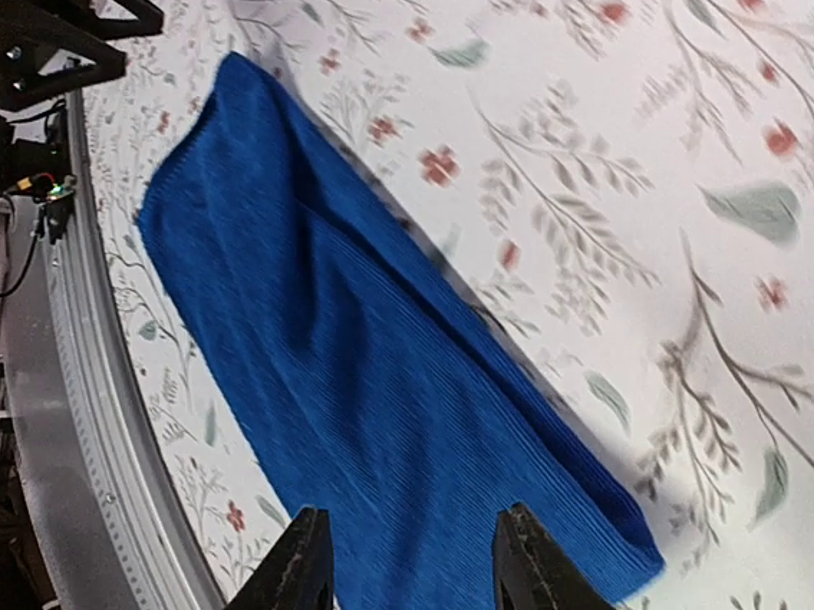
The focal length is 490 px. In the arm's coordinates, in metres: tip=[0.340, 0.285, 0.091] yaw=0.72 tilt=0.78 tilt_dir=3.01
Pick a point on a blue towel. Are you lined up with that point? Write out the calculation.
Blue towel: pixel (385, 412)
Spot straight below the gripper: (528, 453)
Offset right in the picture ≈ -0.060 m
Offset up in the picture ≈ 0.011 m
Picture right, in the arm's axes = (cos(yaw), sin(yaw)) = (cos(0.72), sin(0.72)) = (0.752, 0.659)
Picture up, in the arm's axes = (-sin(yaw), cos(yaw)) = (-0.659, 0.752)
Move = offset right × picture right + offset up × picture up = -0.060 × (0.752, 0.659) + 0.011 × (-0.659, 0.752) = (-0.052, -0.031) m
Target = tip + move = (0.340, 0.285) + (-0.052, -0.031) = (0.288, 0.254) m
Distance to move = √((-0.052)² + (-0.031)²) = 0.061 m
Lined up (within 0.02 m)? 0.061 ≥ 0.02, so no
